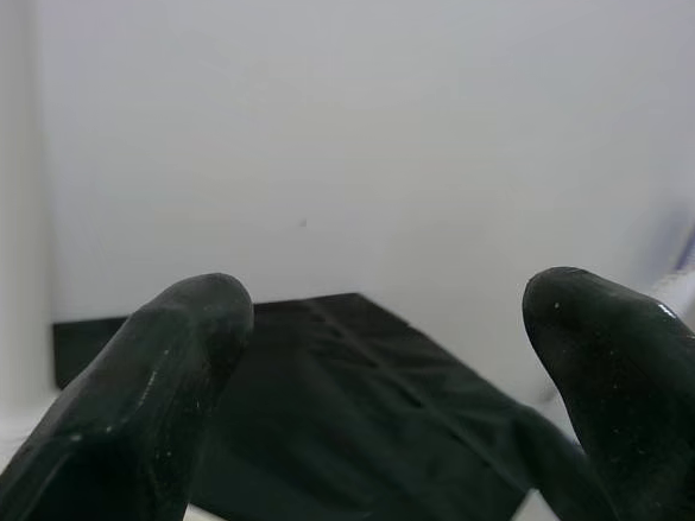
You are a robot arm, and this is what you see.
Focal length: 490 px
the point at (x=667, y=439) z-depth (centimetres): 6.3
depth separation the point at (x=317, y=519) to the point at (x=610, y=139) (centimetres): 51.3
distance between the point at (x=610, y=139) and the point at (x=656, y=386) (centimetres): 91.5
straight-line distance the point at (x=5, y=236) to the point at (x=419, y=512) (centimetres): 32.0
which nearer the point at (x=354, y=382) vs the point at (x=656, y=386): point at (x=656, y=386)
depth to the point at (x=5, y=236) (centimetres): 24.1
distance from the point at (x=317, y=519) to the point at (x=667, y=439) (centimetres): 31.6
